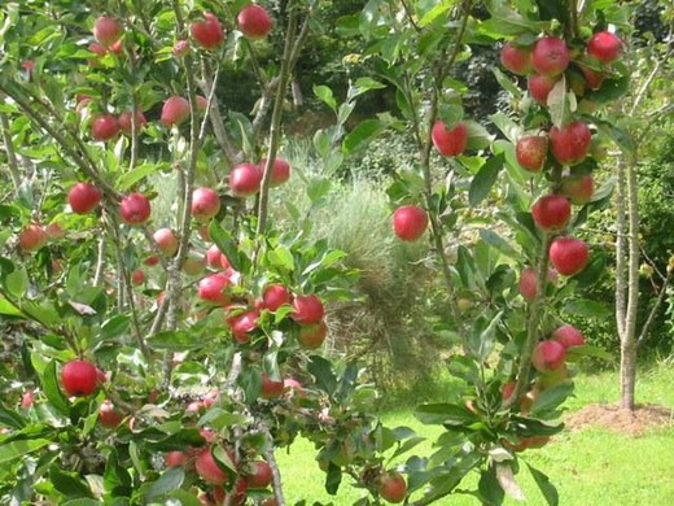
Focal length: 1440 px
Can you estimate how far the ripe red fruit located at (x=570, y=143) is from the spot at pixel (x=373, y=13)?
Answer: 44 cm.
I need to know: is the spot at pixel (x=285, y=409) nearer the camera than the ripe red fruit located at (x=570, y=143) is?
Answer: Nope.
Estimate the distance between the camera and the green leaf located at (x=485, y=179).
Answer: 231 cm.
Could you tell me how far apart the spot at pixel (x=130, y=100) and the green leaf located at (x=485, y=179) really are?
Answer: 96 cm.
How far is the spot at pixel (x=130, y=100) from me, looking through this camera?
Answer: 297 cm.
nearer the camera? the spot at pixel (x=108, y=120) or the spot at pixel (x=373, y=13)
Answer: The spot at pixel (x=373, y=13).
